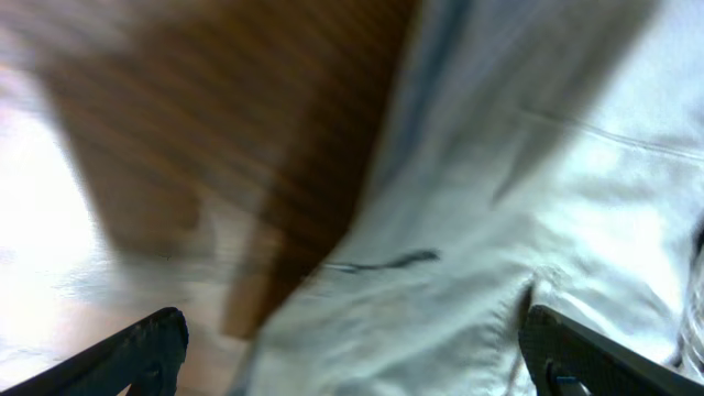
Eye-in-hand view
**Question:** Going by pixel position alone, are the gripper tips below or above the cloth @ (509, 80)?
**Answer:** In the picture, the gripper tips are below the cloth @ (509, 80).

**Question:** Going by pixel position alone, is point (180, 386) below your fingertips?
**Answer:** Yes.

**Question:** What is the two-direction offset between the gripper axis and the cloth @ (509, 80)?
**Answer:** Move the gripper 2.1 in to the right and 2.2 in up.

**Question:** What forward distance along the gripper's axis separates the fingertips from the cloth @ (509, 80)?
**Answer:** About 2.2 in.

